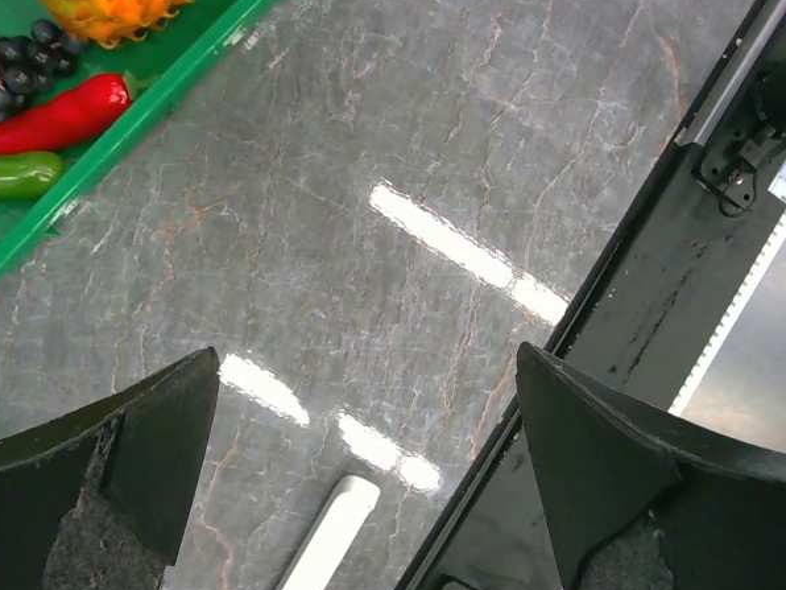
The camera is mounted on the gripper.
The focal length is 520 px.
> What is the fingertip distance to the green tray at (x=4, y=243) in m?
approx. 0.282 metres
